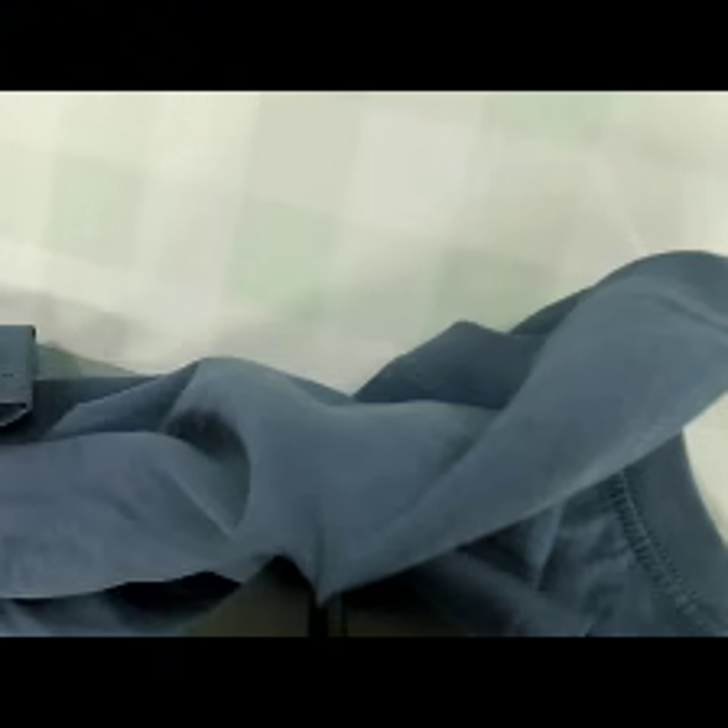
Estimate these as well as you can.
**Seen from the camera, which is farther off, point (687, 251) or point (138, 346)?**
The more distant is point (138, 346).

**Seen from the camera, which is farther off, point (576, 186) or point (232, 326)?**
The more distant is point (232, 326).

**How far away from the viewer does point (446, 209) sit in centimetres?**
25.8cm.

**Quick one: depth of point (307, 352) in centimetres?**
The camera is 28.5cm from point (307, 352).

**Estimate depth: point (648, 560). Measure in centimetres.**
Around 25.6cm.

**How distant is point (687, 251) from point (576, 186) in centimetres?**
Around 4.1cm, point to point.

